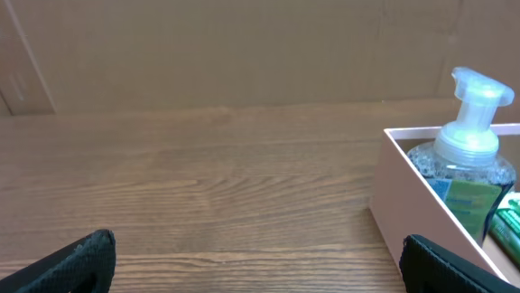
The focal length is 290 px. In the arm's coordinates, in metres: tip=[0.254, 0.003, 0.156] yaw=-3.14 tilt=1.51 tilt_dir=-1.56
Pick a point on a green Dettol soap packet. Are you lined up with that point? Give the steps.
Green Dettol soap packet: pixel (518, 230)
Where the gripper would land, going straight down: below the picture
Offset right in the picture: about 0.237 m
Offset up in the picture: about 0.129 m
Picture right, in the arm's axes = (cos(yaw), sin(yaw)) = (cos(-3.14), sin(-3.14)) = (-1.000, -0.002)
Picture up, in the arm's axes = (-sin(yaw), cos(yaw)) = (0.002, -1.000)
Move = offset right * picture right + offset up * picture up = 0.237 * (-1.000, -0.002) + 0.129 * (0.002, -1.000) = (-0.237, -0.129) m
Target = tip + move = (0.254, 0.003) + (-0.237, -0.129) = (0.017, -0.126) m
Distance to move = sqrt((-0.237)^2 + (-0.129)^2) = 0.270 m
Lined up (within 0.02 m)? 0.270 >= 0.02, so no
